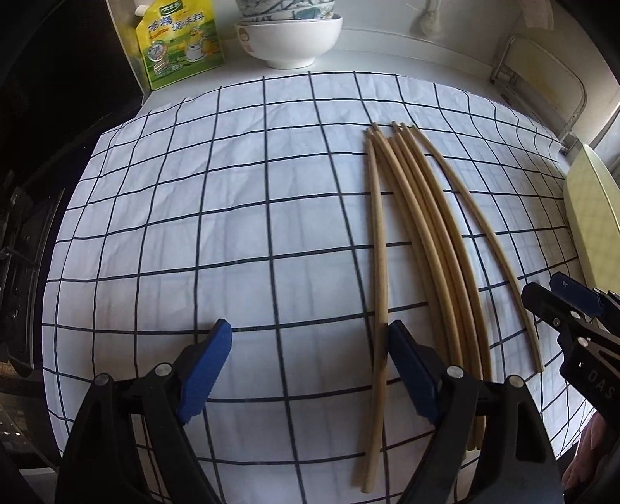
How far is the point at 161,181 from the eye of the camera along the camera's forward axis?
16.2 centimetres

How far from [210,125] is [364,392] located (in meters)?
0.24

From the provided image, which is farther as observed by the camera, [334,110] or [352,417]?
[334,110]

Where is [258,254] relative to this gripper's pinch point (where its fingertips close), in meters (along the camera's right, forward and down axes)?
(-0.029, 0.006, -0.038)

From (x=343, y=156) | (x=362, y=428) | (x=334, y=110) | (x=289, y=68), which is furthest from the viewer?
(x=289, y=68)

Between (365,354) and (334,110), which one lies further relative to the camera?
(334,110)

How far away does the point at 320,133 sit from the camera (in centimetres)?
17.6

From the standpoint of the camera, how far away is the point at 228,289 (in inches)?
5.08

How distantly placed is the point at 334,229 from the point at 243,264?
2.30 inches

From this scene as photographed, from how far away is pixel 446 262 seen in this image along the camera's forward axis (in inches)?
5.13

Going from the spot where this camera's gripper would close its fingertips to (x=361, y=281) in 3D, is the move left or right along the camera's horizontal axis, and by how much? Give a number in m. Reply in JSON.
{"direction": "right", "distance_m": 0.030}

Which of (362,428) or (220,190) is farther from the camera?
(220,190)

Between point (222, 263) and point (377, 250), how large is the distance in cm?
9.2

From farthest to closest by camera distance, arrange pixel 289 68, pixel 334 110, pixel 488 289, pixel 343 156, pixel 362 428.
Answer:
pixel 289 68, pixel 334 110, pixel 343 156, pixel 488 289, pixel 362 428

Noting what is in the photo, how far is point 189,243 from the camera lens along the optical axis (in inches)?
5.53

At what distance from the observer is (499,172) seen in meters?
0.17

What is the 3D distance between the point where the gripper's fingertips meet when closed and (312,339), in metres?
0.01

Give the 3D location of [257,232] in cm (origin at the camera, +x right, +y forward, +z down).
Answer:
(-3.2, 14.2, -1.7)

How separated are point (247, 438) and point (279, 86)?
0.28 metres

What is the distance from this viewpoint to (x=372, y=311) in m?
0.12

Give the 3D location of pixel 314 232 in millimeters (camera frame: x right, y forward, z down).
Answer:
(3, 142, -17)

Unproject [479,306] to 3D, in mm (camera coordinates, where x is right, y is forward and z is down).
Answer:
(104, 117, 28)

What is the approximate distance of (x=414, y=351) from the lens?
85 millimetres

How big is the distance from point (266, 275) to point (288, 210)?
44 mm

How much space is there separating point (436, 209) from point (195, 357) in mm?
160

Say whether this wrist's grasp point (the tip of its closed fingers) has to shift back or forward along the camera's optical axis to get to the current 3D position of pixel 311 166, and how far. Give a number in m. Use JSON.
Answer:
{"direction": "forward", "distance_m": 0.031}

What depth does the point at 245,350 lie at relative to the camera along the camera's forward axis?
0.382ft
